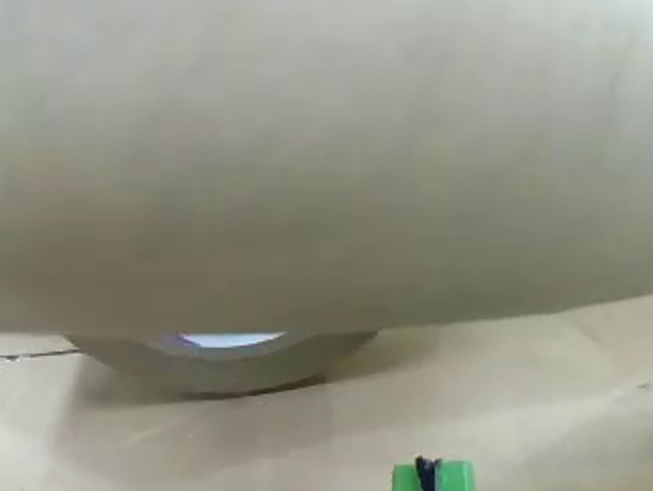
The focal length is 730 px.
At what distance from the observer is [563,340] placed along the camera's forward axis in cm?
20.4

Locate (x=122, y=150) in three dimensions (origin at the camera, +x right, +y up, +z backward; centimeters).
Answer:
(-2.5, 1.2, -8.7)

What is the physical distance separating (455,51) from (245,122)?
29mm

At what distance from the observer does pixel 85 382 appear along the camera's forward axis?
0.22 meters

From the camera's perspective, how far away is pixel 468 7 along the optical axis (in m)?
0.09

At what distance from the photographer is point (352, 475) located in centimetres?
16.9

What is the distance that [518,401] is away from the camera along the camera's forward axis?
0.19m

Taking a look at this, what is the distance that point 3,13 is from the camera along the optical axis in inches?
3.06

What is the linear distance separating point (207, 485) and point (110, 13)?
125 millimetres

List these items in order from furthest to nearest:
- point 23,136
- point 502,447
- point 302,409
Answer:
point 302,409
point 502,447
point 23,136

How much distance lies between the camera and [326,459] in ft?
0.57

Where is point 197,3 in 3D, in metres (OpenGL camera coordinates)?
(-0.016, 0.029, -0.084)

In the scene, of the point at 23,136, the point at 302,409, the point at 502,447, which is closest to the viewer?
the point at 23,136

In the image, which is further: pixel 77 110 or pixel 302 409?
pixel 302 409

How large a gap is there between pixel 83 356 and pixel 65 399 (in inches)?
0.80

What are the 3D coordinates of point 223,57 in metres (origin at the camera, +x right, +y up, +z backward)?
(-0.013, 0.023, -0.086)

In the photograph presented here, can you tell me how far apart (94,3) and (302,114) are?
29 mm

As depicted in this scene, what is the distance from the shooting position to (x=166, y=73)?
85 mm

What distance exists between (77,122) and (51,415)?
15.3 centimetres

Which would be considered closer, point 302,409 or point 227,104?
point 227,104

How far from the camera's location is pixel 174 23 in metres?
0.08
